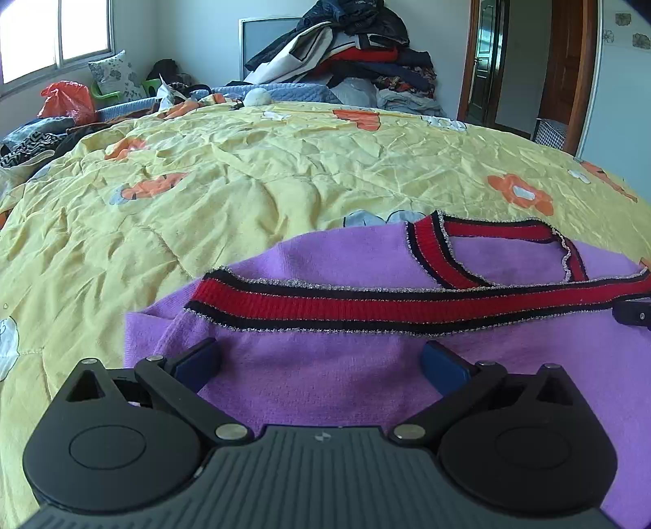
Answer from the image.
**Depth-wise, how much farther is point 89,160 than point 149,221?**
4.7 inches behind.

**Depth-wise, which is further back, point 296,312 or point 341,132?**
Point 341,132 is the farther one.

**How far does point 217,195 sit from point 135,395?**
Somewhere around 8.2 inches.

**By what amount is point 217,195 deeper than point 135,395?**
About 6.9 inches.

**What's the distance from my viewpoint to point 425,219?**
It's about 8.8 inches away.

